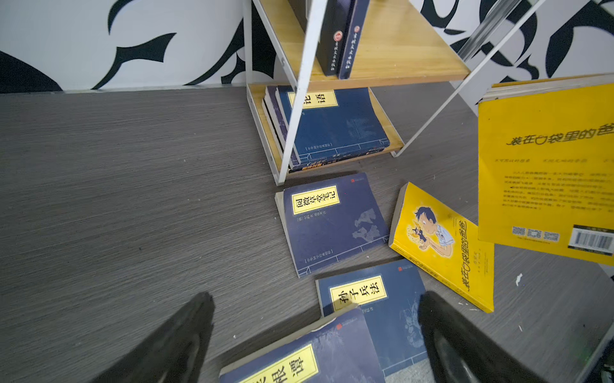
> For the yellow cartoon book at 433,236, is its width over 40 centimetres?
Nope.
> how far between the dark blue portrait book at 329,351 and the wooden board at 404,53
Tell me briefly.
Roughly 37.9 centimetres in a straight line.
> Which is at less depth: the navy book at 333,224 or the dark blue portrait book at 329,351? Tell me briefly.
The dark blue portrait book is closer to the camera.
